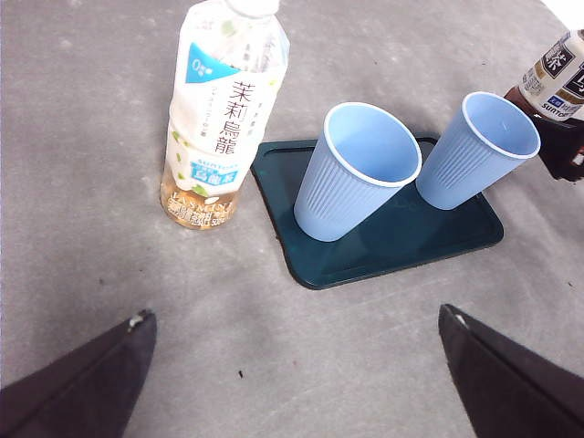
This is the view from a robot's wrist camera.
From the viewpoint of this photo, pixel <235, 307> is 33.7 cm away.
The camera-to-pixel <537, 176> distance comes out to 58.1 cm.
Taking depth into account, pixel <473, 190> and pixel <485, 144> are 7.1 cm apart.
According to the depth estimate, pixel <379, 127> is 35.7 cm from the camera.
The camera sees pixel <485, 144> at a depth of 37.9 cm.
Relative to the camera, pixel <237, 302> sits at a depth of 34.0 cm.
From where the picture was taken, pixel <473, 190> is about 43.9 cm away.
